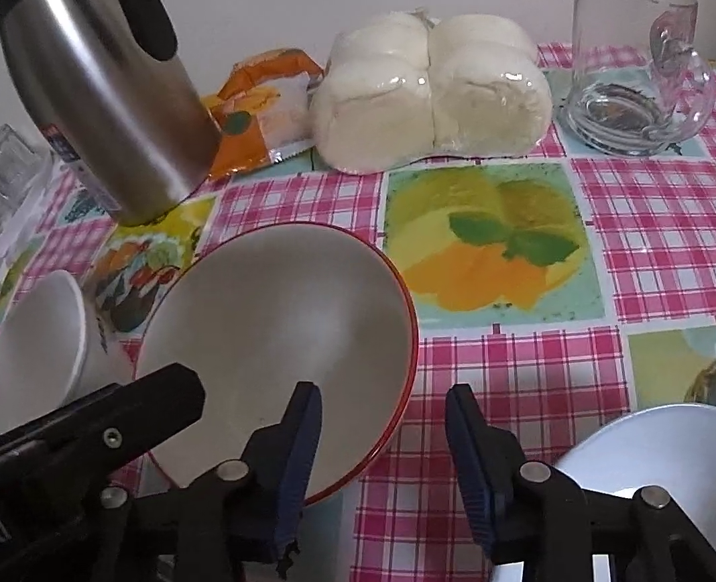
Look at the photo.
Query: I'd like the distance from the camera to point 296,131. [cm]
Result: approx. 27.2 cm
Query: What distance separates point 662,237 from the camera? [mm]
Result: approx. 184 mm
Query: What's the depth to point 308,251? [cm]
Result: approx. 17.0 cm
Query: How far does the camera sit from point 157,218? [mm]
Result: approx. 308 mm
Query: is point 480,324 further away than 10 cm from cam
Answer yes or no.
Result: yes
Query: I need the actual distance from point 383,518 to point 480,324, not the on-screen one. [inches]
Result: approx. 3.9 in
